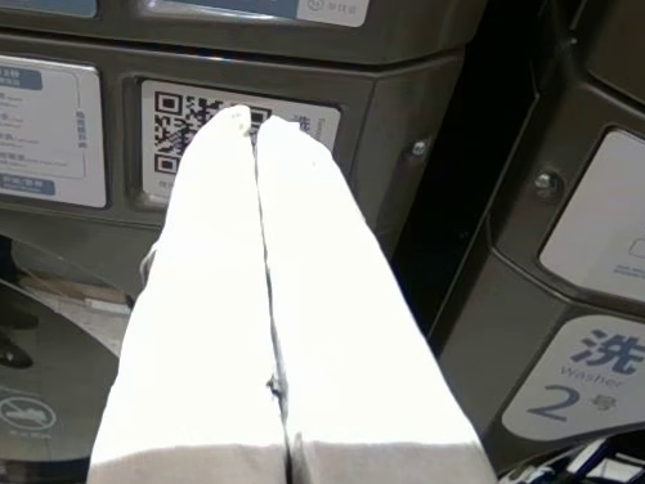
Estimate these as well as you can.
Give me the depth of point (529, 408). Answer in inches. Close to 23.3 inches.
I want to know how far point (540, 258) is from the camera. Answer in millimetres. 494 millimetres from the camera.
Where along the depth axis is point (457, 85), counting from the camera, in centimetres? Roughly 47.7 centimetres.
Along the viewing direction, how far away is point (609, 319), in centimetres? 51.1 centimetres or so.
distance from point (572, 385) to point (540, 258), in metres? It's about 0.113 metres.
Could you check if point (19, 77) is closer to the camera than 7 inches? No
